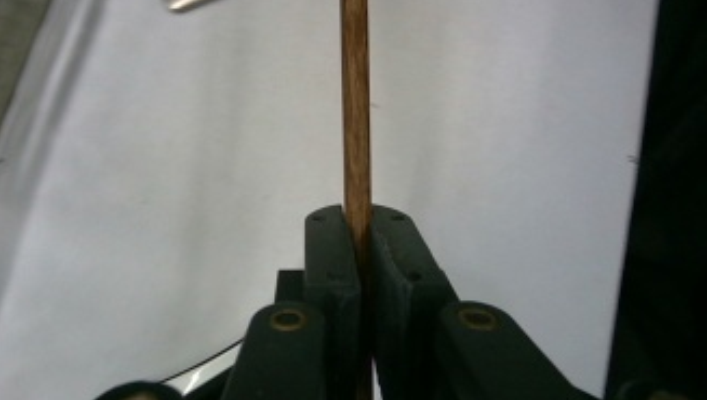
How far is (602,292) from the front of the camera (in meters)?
0.189

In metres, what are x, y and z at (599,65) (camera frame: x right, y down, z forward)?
(0.104, -0.057, 0.209)

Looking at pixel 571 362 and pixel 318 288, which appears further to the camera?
pixel 571 362

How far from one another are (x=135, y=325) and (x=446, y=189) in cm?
13.6

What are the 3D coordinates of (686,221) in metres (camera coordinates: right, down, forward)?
(0.164, 0.011, 0.245)

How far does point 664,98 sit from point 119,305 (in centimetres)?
27.7

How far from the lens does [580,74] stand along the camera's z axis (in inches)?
8.17

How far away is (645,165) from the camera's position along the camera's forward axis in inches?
9.68

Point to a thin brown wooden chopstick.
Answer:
(355, 94)

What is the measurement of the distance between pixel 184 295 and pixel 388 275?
12.6 centimetres

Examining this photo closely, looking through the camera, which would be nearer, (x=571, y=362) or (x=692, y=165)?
(x=571, y=362)

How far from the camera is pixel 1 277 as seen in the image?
0.179m

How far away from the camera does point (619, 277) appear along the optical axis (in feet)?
0.627

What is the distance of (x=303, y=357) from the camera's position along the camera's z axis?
6.1cm

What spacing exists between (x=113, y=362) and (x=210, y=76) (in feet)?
0.408

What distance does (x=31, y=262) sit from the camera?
0.181 metres

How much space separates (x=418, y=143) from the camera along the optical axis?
0.651ft

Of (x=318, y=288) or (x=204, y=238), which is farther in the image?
(x=204, y=238)
